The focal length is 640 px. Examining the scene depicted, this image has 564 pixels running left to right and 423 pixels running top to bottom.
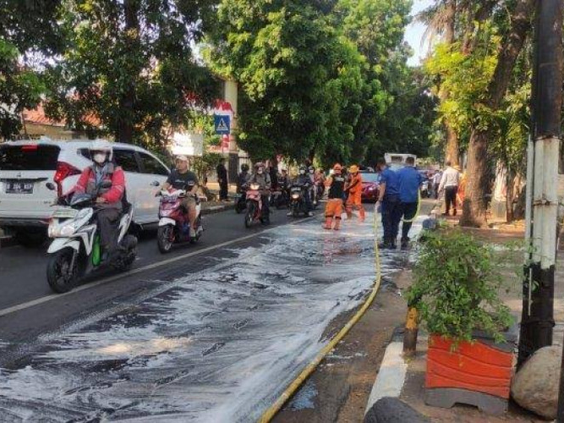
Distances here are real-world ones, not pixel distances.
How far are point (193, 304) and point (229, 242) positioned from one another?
540cm

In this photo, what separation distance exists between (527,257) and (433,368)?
104 centimetres

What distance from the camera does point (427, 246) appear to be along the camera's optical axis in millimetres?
4337

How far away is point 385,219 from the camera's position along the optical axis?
42.5 ft

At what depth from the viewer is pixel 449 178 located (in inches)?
806

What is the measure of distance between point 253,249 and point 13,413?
25.3ft

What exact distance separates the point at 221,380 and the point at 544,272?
8.05 feet

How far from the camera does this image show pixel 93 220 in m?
8.04

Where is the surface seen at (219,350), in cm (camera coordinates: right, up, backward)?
(-55, -121, -560)

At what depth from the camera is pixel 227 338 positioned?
5.96 meters

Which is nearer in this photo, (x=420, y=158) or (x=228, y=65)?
(x=228, y=65)

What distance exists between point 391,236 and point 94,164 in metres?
6.41

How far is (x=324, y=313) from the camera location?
23.3ft

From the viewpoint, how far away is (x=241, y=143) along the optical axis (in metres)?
28.7

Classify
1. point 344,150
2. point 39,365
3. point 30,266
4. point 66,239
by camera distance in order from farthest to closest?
point 344,150 > point 30,266 > point 66,239 > point 39,365

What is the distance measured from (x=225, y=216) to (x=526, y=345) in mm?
14894

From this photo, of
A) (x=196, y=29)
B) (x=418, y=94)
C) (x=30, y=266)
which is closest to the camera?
(x=30, y=266)

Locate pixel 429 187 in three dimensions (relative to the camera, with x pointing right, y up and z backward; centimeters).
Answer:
(935, 153, -4081)

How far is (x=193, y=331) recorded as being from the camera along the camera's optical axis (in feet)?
20.3

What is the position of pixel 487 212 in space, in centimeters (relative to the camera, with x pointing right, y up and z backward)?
(672, -4, -2098)

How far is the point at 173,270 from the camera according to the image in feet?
30.5

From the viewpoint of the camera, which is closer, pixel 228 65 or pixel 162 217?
pixel 162 217

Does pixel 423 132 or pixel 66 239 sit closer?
pixel 66 239
